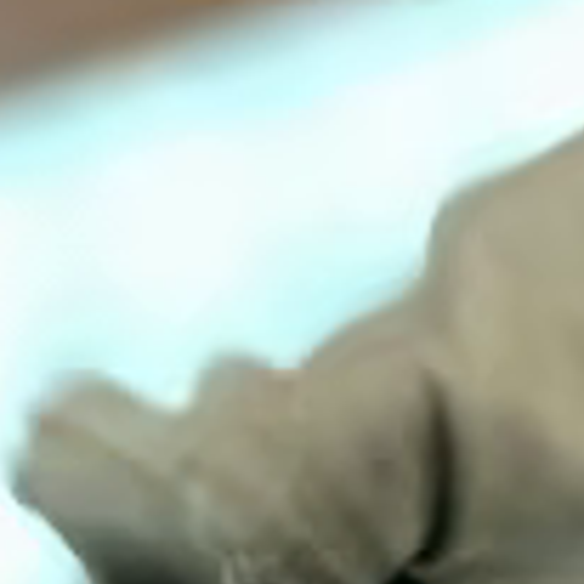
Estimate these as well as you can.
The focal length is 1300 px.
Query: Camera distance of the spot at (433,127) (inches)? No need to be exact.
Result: ~18 in
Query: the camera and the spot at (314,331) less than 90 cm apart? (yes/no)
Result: yes
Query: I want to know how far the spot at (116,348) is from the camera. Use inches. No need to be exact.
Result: ~18 in
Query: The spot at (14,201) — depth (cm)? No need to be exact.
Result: ~50 cm
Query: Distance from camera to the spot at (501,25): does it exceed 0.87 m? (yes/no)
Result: no
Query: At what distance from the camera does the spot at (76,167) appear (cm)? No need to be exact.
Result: ~49 cm
